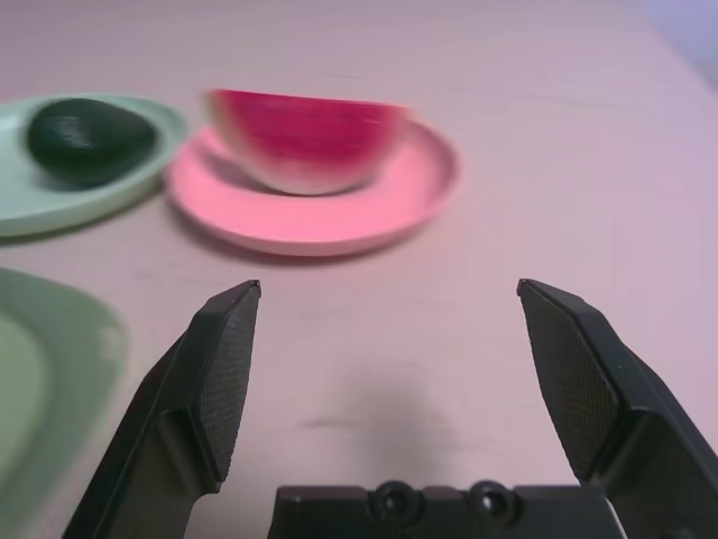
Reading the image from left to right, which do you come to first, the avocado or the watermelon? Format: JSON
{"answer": "the avocado"}

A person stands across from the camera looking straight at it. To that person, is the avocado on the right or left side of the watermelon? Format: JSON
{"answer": "right"}

